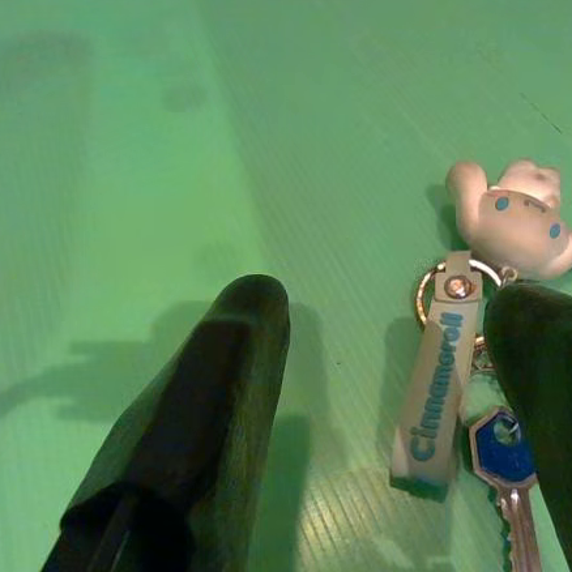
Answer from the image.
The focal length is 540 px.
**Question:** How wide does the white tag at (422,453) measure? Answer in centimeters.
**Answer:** 1.4

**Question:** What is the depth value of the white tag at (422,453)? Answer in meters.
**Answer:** 0.129

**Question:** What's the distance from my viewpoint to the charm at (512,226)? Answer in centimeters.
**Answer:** 15.0

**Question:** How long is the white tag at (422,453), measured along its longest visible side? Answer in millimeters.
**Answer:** 64

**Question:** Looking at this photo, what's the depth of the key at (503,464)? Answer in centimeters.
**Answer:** 12.9

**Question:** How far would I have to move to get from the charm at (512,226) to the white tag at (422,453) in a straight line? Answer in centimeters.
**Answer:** 6.6

